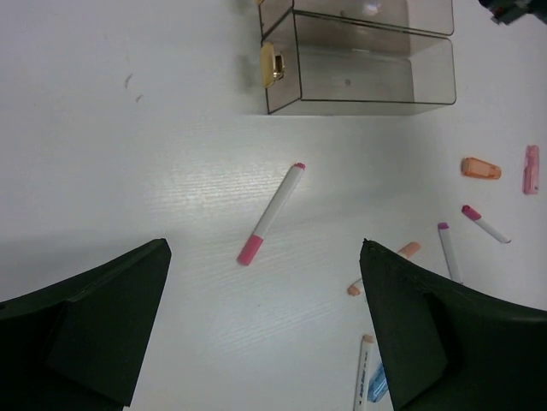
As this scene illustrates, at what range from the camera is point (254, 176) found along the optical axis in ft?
1.12

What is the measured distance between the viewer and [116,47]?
0.28 m

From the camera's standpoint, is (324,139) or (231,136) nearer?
(231,136)

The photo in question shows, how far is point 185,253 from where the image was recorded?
0.31m

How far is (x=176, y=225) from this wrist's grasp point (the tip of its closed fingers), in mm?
180

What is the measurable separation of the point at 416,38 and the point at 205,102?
26.6 cm

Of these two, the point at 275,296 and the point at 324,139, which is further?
the point at 324,139

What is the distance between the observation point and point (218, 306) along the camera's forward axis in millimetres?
326

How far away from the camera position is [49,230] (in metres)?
0.26

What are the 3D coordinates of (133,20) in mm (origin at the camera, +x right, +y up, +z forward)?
(-125, 162, 290)

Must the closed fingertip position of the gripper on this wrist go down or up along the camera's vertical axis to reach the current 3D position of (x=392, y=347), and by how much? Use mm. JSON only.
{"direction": "down", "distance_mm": 27}

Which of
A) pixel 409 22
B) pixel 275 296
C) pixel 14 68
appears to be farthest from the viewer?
pixel 409 22

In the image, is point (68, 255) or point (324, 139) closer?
point (68, 255)

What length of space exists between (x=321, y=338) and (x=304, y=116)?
25.2 cm

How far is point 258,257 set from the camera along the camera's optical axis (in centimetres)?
34.5

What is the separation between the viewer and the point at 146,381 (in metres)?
0.29

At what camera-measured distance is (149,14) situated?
296 millimetres

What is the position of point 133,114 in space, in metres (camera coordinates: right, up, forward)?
(-0.125, 0.080, 0.291)

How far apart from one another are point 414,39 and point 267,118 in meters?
0.21

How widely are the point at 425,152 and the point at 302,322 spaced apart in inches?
11.10

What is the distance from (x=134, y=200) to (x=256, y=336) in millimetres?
181

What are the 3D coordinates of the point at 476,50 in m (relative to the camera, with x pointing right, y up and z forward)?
(0.310, 0.240, 0.514)

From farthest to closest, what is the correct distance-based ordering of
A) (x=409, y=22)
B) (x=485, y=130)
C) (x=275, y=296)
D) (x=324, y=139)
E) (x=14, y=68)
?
(x=485, y=130) → (x=409, y=22) → (x=324, y=139) → (x=275, y=296) → (x=14, y=68)

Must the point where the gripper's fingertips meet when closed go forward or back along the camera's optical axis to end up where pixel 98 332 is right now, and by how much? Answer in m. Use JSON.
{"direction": "back", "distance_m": 0.057}

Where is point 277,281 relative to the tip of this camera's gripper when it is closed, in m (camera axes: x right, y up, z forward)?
(0.007, -0.061, 0.206)

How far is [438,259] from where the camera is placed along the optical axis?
47.3 cm

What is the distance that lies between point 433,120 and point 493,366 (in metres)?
0.47
